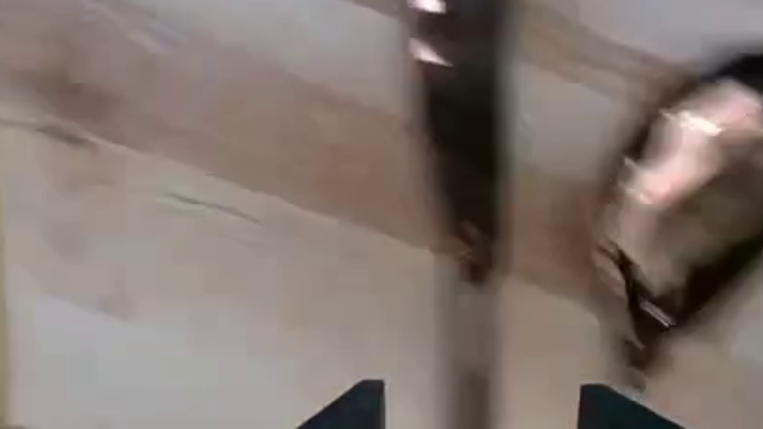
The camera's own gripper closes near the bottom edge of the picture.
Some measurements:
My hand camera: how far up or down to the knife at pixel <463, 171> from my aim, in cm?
up 4 cm
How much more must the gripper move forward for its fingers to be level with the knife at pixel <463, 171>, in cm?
4 cm
